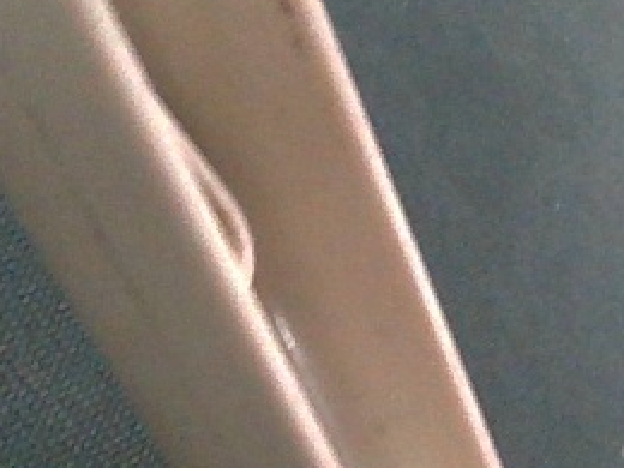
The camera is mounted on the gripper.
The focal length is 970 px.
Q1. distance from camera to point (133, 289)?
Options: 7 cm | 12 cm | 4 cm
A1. 7 cm

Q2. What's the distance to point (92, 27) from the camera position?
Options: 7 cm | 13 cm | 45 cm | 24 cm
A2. 7 cm

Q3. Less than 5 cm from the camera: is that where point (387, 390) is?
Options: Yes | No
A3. No

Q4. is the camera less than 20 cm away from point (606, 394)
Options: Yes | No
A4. No

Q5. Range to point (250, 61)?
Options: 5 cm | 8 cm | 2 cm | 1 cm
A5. 8 cm

